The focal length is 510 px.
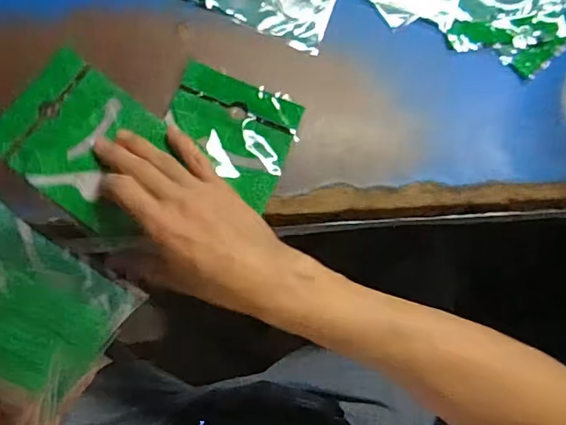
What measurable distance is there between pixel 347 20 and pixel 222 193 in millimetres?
201

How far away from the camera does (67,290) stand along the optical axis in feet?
1.023

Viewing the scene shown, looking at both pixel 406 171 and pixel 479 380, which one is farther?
pixel 406 171

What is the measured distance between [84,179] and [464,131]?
0.323m

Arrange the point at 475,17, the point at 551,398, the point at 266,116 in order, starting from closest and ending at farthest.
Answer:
1. the point at 551,398
2. the point at 266,116
3. the point at 475,17

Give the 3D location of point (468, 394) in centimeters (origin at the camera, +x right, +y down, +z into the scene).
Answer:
(12.8, 12.8, 34.3)

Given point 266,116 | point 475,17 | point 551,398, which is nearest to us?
point 551,398

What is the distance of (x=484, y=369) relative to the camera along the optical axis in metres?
0.341

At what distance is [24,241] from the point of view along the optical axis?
30.4 centimetres

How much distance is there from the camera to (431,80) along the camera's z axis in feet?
1.535

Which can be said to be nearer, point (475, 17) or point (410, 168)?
point (410, 168)

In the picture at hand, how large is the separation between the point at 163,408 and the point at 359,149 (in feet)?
1.047

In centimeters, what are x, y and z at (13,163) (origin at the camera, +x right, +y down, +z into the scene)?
(-20.6, -3.5, 38.9)

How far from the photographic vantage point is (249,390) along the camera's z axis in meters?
0.521

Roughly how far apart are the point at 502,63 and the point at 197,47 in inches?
10.74

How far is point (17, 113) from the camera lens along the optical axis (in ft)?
1.315

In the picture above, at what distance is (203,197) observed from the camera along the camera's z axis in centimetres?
37.1

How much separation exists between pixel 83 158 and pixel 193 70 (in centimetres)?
11.2

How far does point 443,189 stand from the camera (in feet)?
1.441

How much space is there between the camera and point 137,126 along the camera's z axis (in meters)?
0.408

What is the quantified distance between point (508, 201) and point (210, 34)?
0.963ft

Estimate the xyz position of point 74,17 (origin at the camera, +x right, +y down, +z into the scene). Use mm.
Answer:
(-170, -154, 431)

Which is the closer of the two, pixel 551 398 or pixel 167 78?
pixel 551 398
